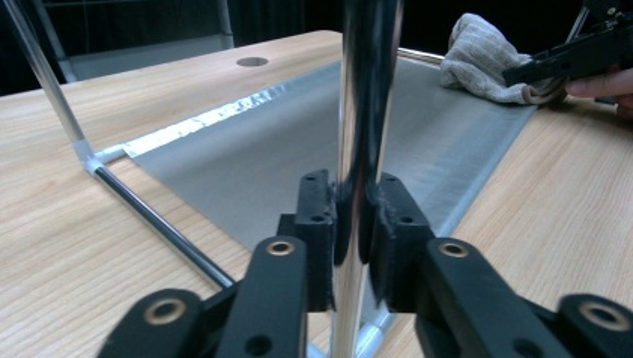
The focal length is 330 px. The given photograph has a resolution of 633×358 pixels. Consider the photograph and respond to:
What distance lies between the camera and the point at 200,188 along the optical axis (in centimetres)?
25.5

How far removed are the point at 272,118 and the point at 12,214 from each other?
229mm

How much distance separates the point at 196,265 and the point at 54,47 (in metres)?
1.556

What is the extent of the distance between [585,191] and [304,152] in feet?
0.761

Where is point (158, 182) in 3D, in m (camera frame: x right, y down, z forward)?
(-0.126, 0.003, 0.260)

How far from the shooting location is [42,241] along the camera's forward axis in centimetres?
20.9

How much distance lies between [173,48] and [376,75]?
5.972ft

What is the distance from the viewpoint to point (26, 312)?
0.169 meters

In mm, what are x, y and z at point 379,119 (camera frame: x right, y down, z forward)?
(14, -13, 74)

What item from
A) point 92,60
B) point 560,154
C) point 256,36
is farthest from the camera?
point 256,36

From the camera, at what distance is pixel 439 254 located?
0.228 feet

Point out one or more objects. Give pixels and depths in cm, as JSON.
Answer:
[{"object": "upright chrome post", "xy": [366, 112], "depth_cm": 7.2}]

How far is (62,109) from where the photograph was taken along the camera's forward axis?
0.790ft

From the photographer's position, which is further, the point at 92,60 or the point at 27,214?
the point at 92,60

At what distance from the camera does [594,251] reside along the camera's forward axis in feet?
0.682

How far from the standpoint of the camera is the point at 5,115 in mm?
354

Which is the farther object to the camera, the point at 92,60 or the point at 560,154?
the point at 92,60

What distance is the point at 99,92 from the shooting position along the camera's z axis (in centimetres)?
40.9
